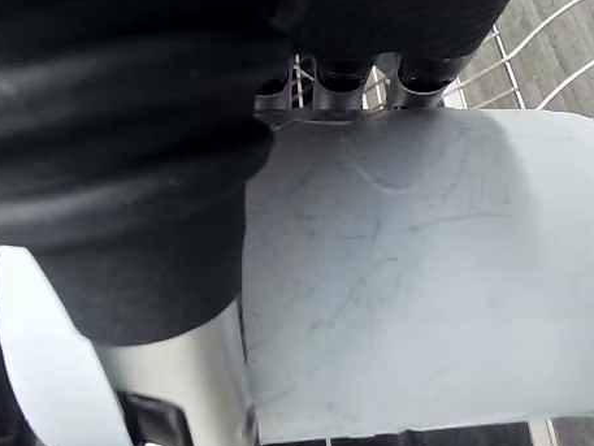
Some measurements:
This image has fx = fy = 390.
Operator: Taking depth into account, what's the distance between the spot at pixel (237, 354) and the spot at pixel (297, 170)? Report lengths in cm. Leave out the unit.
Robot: 4.1
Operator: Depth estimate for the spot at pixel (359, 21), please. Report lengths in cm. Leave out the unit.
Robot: 7.5
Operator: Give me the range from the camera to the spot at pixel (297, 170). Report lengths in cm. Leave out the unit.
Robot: 8.9
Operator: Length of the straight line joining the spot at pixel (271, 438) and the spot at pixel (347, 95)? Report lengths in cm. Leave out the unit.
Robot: 10.8
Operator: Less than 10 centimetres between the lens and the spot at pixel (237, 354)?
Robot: Yes
